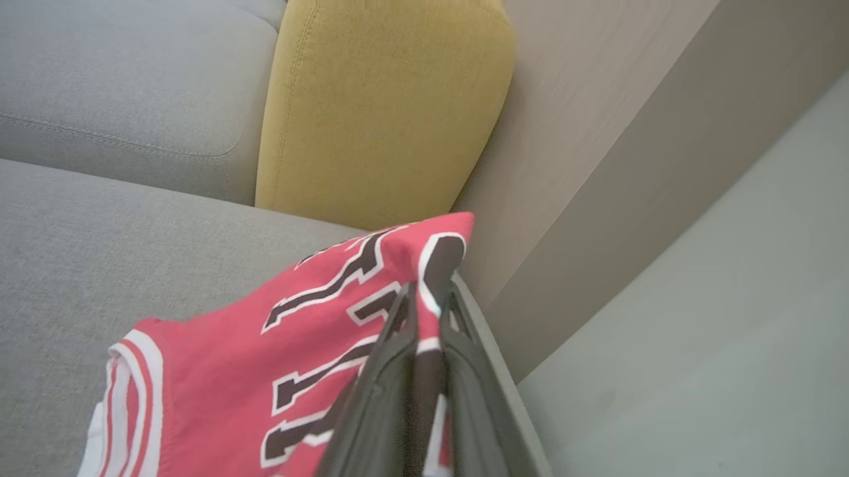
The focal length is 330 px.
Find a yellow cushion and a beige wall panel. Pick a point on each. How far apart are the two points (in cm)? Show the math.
Yellow cushion: at (378, 106), depth ≈ 39.9 cm
Beige wall panel: at (596, 165), depth ≈ 33.2 cm
Offset across the image ≈ 25.1 cm
Depth offset = 39.9 − 33.2 = 6.7 cm
Distance = √(offset across the image² + depth offset²) = √(25.1² + 6.7²) = 26.0 cm
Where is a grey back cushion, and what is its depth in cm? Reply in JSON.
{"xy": [119, 87], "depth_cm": 45.2}
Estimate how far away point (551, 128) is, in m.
0.391
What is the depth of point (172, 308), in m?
0.234
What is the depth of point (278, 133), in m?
0.427
